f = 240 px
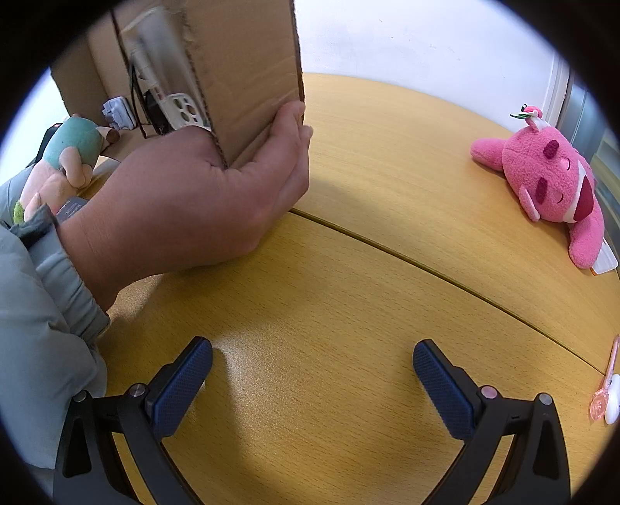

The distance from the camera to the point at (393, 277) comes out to 14.1 cm.
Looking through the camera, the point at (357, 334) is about 11.9 cm away.
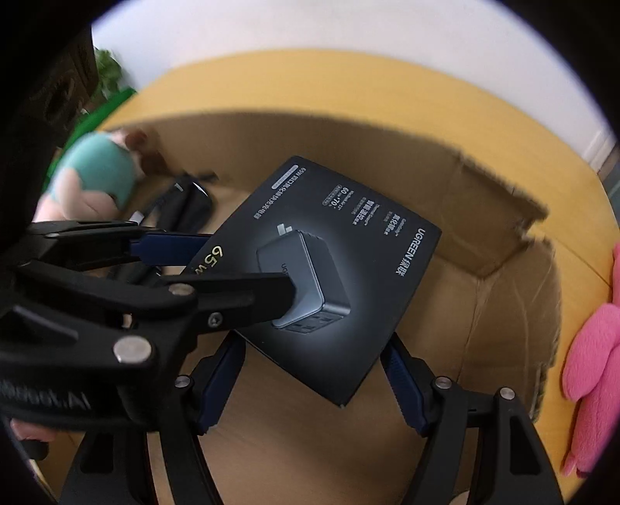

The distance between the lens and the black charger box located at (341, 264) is 11.1 cm.
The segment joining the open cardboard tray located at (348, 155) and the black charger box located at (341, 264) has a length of 7.4 cm.
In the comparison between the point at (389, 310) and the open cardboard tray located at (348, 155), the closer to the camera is the point at (389, 310).
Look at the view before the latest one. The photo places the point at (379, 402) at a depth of 9.8 cm.
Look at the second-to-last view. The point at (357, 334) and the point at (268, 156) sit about 9.9 cm from each other.
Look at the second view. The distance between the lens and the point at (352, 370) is 9.3 cm.
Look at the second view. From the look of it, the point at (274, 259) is 10.7 cm from the camera.
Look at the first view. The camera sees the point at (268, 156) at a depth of 10.3 cm.
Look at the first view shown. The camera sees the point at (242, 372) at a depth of 10.6 cm.
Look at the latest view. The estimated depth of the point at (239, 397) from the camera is 13.7 cm.
